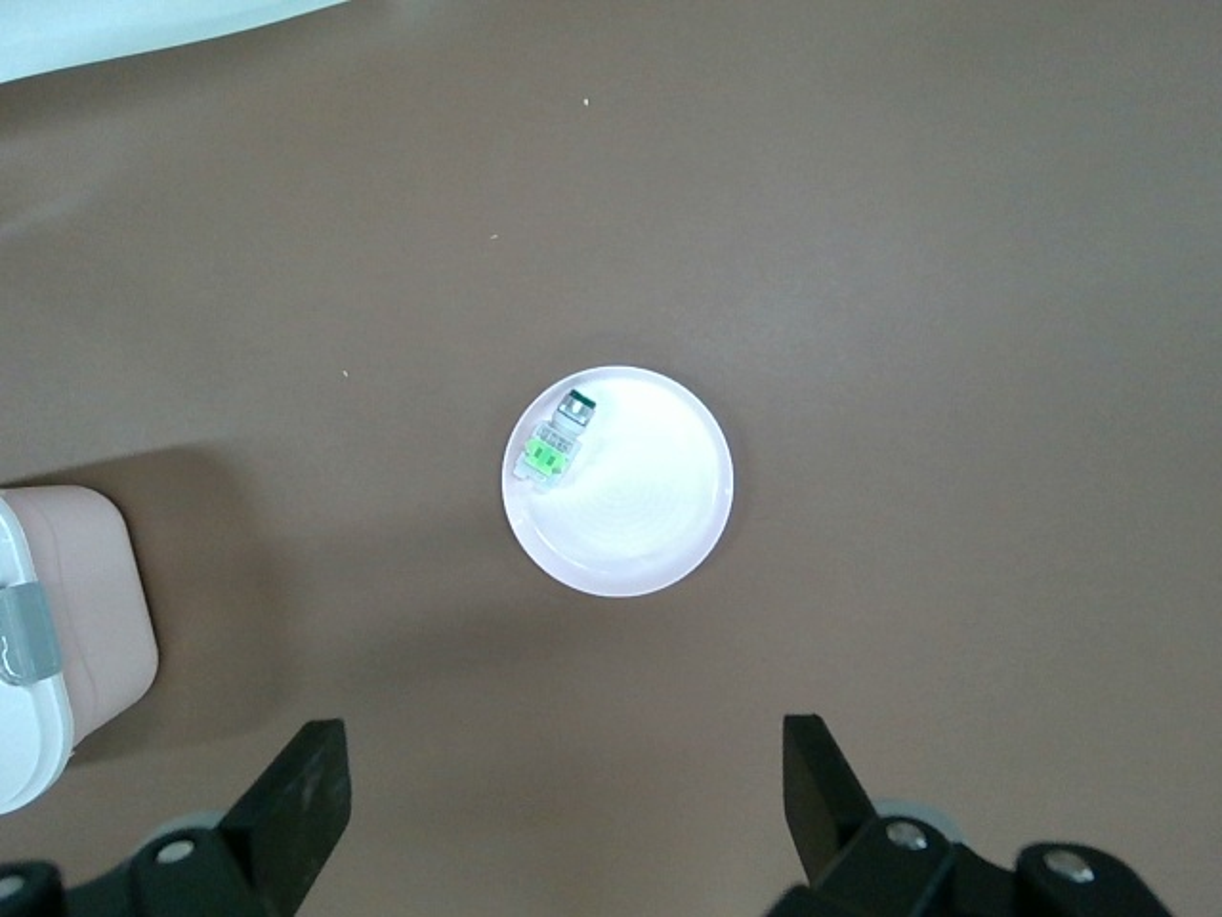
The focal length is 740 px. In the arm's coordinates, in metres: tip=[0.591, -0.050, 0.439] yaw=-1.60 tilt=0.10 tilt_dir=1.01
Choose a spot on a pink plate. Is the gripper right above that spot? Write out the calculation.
Pink plate: pixel (640, 505)
Going straight down, the gripper lands at: (646, 500)
Offset right in the picture ≈ -0.004 m
Offset up in the picture ≈ -0.004 m
Picture right, in the arm's axes = (cos(yaw), sin(yaw)) = (cos(-1.60), sin(-1.60)) = (-0.029, -1.000)
Picture up, in the arm's axes = (-sin(yaw), cos(yaw)) = (1.000, -0.029)
Move = offset right × picture right + offset up × picture up = -0.004 × (-0.029, -1.000) + (-0.004) × (1.000, -0.029) = (-0.004, 0.004) m
New position = tip + move = (0.591, -0.050) + (-0.004, 0.004) = (0.587, -0.046) m
Distance to move = √((-0.004)² + 0.004²) = 0.006 m
Lined up (within 0.02 m)? 0.006 < 0.02, so yes
